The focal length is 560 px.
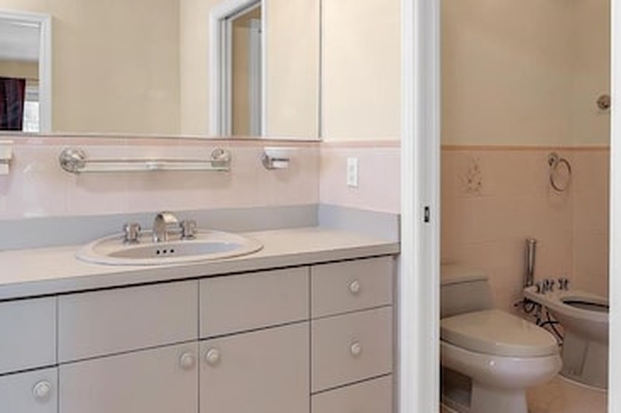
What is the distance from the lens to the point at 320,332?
189 cm

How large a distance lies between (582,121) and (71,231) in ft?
9.20

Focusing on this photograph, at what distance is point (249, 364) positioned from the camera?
1.75 metres

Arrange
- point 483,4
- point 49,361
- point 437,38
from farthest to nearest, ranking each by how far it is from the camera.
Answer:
point 483,4
point 437,38
point 49,361

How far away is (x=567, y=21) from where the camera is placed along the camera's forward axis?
3.23m

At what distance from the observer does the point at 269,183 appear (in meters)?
2.34

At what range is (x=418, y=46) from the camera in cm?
191

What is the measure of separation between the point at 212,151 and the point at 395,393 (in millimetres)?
1154

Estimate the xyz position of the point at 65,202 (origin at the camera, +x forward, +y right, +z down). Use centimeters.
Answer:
(196, -85, -2)

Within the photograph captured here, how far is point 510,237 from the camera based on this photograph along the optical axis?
119 inches

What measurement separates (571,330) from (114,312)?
2.32 meters

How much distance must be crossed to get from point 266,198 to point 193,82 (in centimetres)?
55

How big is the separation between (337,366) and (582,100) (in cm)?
231

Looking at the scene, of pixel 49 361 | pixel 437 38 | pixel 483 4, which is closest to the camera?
pixel 49 361

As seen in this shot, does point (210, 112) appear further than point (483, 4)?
No

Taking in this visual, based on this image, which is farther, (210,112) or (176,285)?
(210,112)

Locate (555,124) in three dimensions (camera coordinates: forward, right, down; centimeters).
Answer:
(322, 142, -48)

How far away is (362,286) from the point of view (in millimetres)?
1974

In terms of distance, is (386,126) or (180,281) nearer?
(180,281)

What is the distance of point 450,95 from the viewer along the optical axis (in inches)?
110

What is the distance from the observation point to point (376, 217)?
211cm

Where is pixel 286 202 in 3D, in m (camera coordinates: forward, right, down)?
(2.38, -0.10, -0.02)

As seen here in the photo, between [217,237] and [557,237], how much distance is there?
7.00 ft
